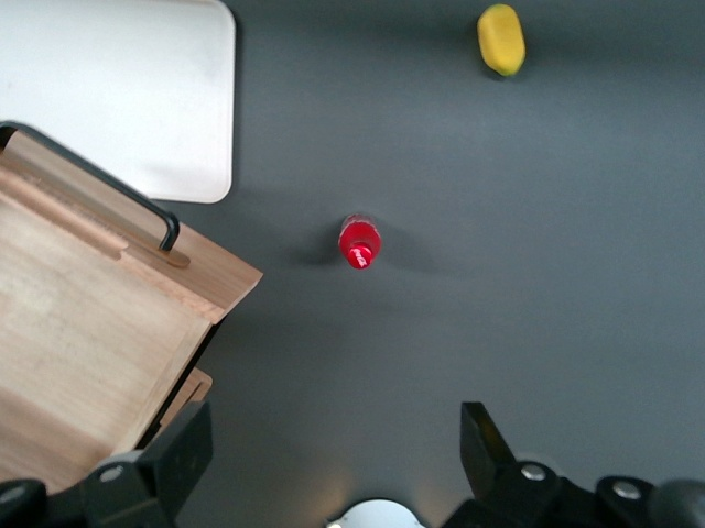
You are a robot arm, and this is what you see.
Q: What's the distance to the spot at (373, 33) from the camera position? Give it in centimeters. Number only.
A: 57.0
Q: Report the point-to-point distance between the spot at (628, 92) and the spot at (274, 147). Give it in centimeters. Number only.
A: 50.6
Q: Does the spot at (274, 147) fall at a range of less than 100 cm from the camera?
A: Yes
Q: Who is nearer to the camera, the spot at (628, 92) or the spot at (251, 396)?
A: spot at (628, 92)
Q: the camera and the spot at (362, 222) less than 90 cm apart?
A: Yes
